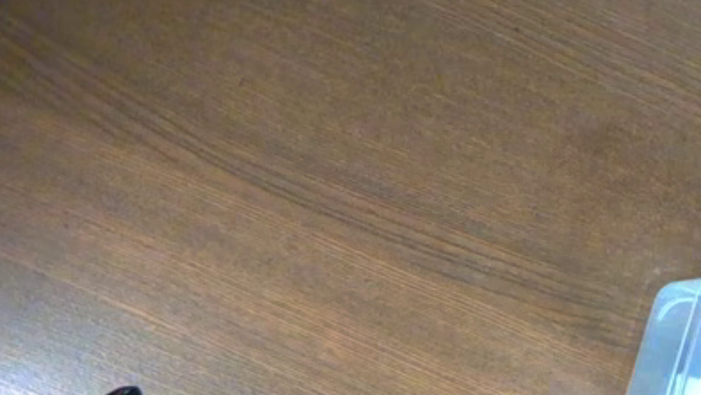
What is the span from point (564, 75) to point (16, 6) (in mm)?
394

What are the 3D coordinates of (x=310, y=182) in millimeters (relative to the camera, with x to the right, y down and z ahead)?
(-26, -10, 407)

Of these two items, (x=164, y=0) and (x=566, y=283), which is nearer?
(x=566, y=283)

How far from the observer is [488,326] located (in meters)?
0.378

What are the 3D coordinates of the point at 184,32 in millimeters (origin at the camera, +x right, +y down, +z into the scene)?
(-116, -117, 435)

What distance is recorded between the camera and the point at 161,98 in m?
0.428

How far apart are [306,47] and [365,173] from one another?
0.101 meters

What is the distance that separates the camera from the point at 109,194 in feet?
1.379

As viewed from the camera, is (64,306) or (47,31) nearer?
(64,306)

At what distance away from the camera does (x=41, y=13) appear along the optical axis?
448 mm

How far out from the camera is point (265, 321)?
395 mm

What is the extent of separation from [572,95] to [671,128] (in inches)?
2.99

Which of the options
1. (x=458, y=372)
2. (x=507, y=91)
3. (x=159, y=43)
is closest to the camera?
(x=458, y=372)

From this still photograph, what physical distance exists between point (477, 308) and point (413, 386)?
0.067 metres

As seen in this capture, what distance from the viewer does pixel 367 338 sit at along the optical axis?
38.6 cm

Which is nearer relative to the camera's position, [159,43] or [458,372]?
[458,372]

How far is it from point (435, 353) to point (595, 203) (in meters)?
0.151

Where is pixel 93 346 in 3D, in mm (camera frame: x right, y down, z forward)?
(-166, 98, 405)

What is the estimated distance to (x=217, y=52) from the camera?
0.430 metres

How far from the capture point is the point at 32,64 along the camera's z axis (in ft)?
1.450

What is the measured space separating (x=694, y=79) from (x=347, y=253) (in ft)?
0.919

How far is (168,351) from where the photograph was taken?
39.9 cm

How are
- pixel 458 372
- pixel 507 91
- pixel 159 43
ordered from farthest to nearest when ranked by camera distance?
pixel 159 43 > pixel 507 91 > pixel 458 372
